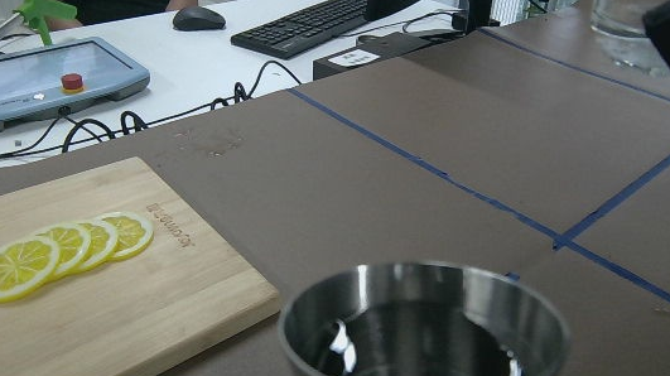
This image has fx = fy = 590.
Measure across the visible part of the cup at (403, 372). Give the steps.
Actual size ≈ 4.1 cm
Edge pixels: (294, 372), (557, 372)
Apparent size = 557 - 294 = 263 px
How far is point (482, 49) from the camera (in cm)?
92.2
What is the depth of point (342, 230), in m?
0.50
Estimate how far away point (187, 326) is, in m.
0.38
